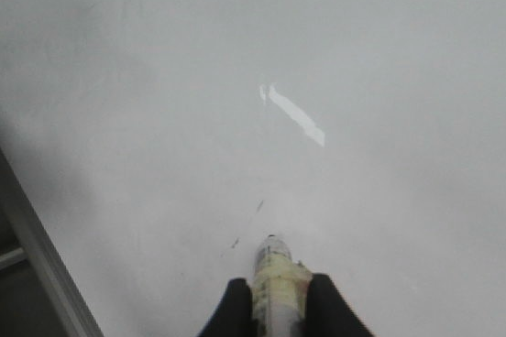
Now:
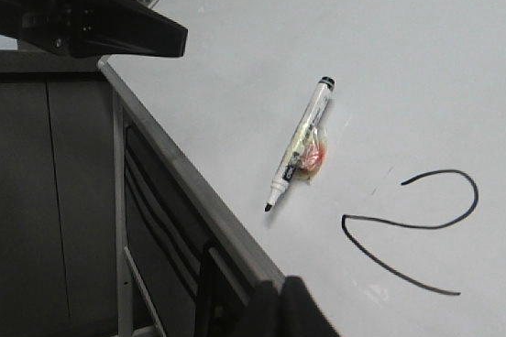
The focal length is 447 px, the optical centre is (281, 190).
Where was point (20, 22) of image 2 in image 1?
moved
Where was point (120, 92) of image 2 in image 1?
out of view
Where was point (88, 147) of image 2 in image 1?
out of view
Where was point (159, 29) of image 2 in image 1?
moved
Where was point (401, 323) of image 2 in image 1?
out of view
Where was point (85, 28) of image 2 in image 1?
moved
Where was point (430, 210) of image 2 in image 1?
hidden
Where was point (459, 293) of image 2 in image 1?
out of view
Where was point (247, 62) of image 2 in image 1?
out of view
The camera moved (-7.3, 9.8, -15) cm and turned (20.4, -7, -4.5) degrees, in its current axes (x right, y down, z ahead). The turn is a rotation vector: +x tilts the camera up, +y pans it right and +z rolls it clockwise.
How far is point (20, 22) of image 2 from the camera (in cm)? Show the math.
Same point in image 1: it moved, so can't triangulate
Depth ≈ 28.0 cm
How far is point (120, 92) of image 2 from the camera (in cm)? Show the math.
Same point in image 1: out of view, so can't triangulate
Depth ≈ 71.0 cm
